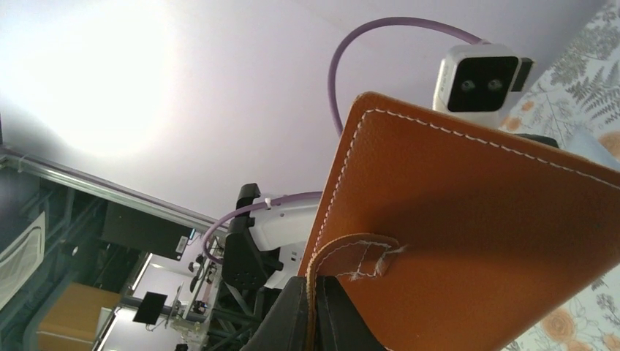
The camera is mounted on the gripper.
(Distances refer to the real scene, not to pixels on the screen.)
How far is the spot at (485, 295) away from the spot at (567, 232)?
Around 3.7cm
Tell me whether the spot at (69, 287) is closer to the camera than the spot at (485, 295). Reply YES or NO.
NO
In this image, is the spot at (357, 186) over 4cm away from the camera? Reply YES or NO.
YES
